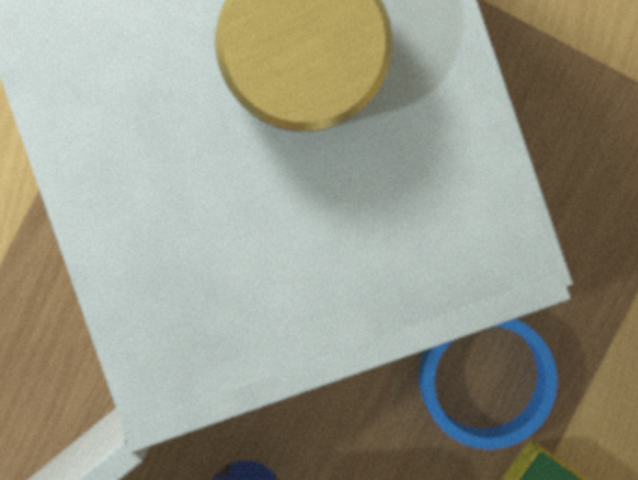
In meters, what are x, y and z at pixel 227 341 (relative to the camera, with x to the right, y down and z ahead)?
(-0.046, 0.051, 0.533)

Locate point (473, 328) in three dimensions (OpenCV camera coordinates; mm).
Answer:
(79, 45, 536)

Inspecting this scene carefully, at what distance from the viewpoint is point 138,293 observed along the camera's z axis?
53.0 cm

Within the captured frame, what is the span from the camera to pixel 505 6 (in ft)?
2.35

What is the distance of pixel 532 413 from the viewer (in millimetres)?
719

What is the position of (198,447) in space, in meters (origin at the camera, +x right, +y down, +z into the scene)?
(-0.084, 0.144, 0.734)

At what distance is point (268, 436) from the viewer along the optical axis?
735 millimetres

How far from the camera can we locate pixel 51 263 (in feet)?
2.36

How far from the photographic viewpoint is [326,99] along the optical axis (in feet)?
1.61

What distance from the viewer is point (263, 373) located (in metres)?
0.54

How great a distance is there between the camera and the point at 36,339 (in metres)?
0.72

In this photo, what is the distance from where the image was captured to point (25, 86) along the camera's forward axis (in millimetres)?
520
